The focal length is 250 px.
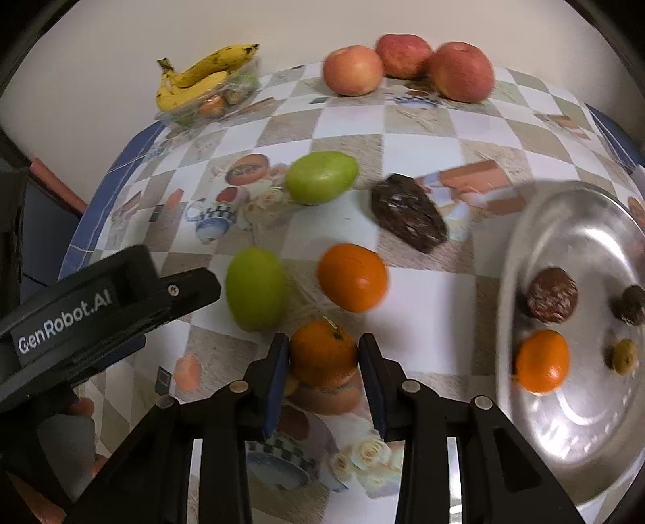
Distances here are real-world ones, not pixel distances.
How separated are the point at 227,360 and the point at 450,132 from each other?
0.26 meters

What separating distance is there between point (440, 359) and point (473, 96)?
0.847 ft

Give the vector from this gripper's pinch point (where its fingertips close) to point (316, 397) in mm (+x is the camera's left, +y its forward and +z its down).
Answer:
(4, 3, 33)

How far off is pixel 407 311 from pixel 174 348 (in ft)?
0.58

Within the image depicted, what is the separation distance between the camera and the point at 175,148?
0.31 meters

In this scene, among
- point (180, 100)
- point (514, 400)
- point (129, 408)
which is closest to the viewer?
point (514, 400)

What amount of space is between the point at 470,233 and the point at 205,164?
0.28 metres

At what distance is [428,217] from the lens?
0.13m

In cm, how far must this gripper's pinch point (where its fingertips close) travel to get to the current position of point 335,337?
1.7

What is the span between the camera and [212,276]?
0.382ft

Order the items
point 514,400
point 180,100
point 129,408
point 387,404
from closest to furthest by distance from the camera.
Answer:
point 387,404
point 514,400
point 129,408
point 180,100

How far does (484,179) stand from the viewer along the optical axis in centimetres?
14.7

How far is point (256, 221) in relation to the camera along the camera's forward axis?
193 millimetres

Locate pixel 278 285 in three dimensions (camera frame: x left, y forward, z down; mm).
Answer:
(24, 136, 4)

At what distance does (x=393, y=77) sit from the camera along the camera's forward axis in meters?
0.24

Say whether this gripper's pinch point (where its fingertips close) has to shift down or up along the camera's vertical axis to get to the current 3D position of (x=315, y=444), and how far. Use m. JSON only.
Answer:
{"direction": "down", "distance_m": 0.061}

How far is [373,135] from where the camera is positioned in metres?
0.19

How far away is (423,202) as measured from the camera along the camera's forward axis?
0.441ft

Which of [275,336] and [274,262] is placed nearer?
[275,336]

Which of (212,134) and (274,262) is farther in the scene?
(212,134)

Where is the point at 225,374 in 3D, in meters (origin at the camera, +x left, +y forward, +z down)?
(0.065, 0.151, 0.067)

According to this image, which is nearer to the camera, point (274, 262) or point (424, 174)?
point (274, 262)

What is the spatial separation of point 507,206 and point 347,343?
150mm

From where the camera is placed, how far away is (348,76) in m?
0.20

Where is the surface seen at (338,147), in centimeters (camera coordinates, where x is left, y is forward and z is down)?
(-1.5, 19.4, -11.3)

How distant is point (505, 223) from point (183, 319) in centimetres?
25.6

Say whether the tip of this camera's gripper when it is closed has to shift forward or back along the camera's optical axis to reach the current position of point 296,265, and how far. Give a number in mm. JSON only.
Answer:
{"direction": "forward", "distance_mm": 39}
